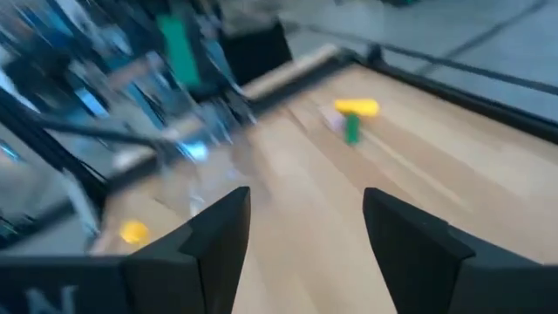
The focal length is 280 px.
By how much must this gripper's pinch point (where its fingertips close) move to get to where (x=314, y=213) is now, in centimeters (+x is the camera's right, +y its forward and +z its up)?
(4.5, 31.9, -7.2)

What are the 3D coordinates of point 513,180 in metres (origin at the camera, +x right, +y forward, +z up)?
(0.294, 0.345, -0.034)

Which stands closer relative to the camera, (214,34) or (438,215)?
(438,215)

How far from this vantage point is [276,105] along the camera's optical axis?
72.3 cm

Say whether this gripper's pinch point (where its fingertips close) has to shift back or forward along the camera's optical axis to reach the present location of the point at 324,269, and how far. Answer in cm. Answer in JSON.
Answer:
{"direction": "forward", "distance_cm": 24.2}

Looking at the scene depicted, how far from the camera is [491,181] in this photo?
0.36 m

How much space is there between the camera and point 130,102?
1796 mm

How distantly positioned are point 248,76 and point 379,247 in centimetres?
270.8

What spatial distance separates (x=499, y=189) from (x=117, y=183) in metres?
0.75

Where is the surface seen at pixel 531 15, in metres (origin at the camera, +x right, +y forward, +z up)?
(2.018, 2.206, 1.103)

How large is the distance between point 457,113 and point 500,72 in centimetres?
181.0

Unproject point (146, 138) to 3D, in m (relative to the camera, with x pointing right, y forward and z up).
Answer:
(-0.305, 0.644, 0.037)

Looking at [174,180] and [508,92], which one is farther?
[508,92]

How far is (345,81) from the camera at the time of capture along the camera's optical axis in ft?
2.27

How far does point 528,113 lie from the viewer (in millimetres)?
404

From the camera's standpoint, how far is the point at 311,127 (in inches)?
23.63

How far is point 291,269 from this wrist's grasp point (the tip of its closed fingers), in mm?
293

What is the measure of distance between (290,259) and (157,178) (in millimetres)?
430

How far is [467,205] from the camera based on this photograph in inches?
13.51

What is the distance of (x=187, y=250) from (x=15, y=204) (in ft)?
11.68

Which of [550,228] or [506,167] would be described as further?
[506,167]

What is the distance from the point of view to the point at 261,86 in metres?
0.82

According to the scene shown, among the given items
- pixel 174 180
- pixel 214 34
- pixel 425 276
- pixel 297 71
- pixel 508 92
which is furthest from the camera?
pixel 508 92

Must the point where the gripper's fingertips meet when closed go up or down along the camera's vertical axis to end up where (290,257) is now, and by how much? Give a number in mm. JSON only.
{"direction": "down", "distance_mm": 124}

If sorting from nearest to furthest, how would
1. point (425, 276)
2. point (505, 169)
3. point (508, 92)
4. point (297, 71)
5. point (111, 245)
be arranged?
point (425, 276) < point (505, 169) < point (111, 245) < point (297, 71) < point (508, 92)

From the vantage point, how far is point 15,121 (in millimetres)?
528

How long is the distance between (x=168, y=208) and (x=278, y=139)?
10.53 inches
